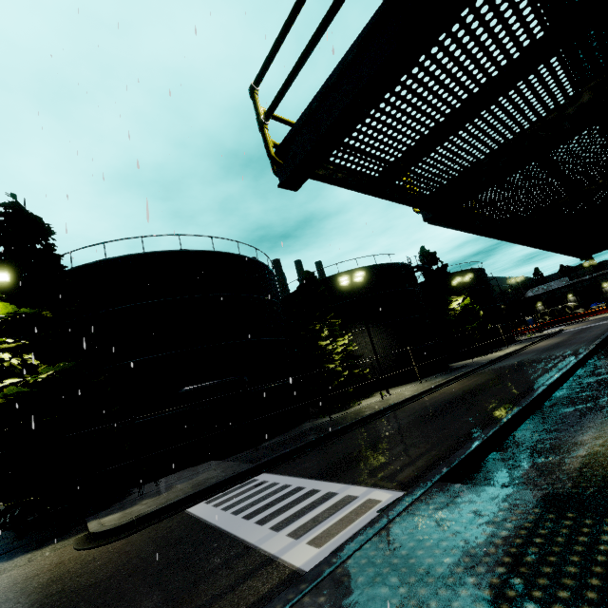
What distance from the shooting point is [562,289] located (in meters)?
68.4

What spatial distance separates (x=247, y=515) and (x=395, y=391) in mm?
19057

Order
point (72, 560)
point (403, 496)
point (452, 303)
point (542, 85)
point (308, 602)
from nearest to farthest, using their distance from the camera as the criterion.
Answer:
1. point (542, 85)
2. point (308, 602)
3. point (403, 496)
4. point (72, 560)
5. point (452, 303)

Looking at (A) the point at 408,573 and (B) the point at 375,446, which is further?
(B) the point at 375,446

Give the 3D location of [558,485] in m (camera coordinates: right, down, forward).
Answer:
(4.72, 3.38, 5.65)

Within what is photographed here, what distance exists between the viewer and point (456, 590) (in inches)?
134

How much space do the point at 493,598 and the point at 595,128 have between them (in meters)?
6.24

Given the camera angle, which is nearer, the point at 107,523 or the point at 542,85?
the point at 542,85

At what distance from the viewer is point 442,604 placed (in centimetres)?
326

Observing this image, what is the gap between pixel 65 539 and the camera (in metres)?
9.67

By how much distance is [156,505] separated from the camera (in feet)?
32.7

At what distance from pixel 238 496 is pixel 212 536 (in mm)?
2439

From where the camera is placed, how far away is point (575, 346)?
77.6 feet

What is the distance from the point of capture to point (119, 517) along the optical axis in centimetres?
982

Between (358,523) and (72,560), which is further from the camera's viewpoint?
(72,560)

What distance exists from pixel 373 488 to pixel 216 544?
149 inches

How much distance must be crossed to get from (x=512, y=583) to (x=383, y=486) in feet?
14.1

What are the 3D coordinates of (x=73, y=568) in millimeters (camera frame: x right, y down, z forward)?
(-5663, 6504, 7473)

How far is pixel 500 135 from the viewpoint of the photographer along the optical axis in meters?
4.02

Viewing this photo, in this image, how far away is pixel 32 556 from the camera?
8930 millimetres

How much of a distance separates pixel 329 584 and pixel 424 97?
5.97 meters

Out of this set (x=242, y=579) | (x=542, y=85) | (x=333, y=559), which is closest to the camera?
(x=542, y=85)

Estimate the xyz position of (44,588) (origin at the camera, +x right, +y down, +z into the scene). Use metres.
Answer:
(-5.83, 6.39, 6.82)
